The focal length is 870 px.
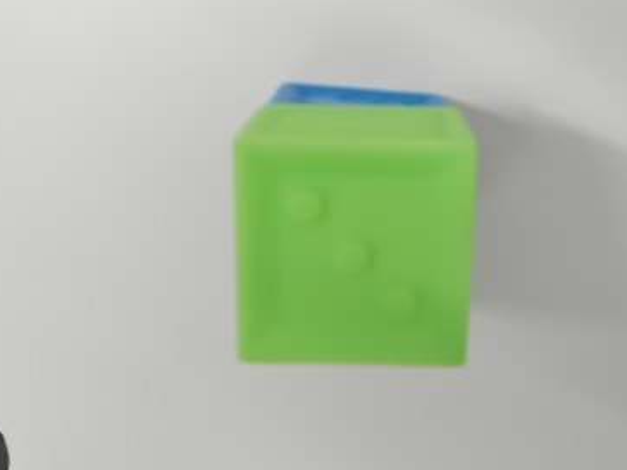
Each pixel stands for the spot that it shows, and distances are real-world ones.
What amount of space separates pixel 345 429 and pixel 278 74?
13.1cm

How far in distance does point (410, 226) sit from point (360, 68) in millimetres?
108

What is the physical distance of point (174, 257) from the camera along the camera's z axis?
307 millimetres

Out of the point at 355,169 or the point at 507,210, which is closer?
the point at 355,169

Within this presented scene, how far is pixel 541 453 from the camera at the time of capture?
320mm

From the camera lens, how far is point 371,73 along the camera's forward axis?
28.5 cm

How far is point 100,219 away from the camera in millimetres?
305

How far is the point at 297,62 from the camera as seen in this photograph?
11.25 inches

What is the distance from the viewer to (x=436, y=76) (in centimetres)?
28.4

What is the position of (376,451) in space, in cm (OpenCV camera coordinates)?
(2.3, 8.1, 32.3)

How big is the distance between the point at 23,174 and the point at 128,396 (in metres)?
0.09

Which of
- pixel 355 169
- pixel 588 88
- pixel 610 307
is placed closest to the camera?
pixel 355 169

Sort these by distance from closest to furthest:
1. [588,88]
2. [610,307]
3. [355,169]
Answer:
[355,169] < [588,88] < [610,307]

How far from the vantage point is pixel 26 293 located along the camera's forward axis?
0.31 metres

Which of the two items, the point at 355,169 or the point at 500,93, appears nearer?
the point at 355,169

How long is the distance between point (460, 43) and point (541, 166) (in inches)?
1.95

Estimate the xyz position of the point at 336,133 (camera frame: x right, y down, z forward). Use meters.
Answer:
(0.005, -0.023, 0.196)

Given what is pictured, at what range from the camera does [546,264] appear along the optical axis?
300 mm

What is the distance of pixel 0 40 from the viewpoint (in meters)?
0.29

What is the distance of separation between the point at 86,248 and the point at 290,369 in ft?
0.27

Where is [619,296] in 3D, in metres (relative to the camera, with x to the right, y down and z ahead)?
(0.108, 0.022, 0.301)

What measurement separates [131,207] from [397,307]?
13.7 centimetres

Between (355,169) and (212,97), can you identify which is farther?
(212,97)
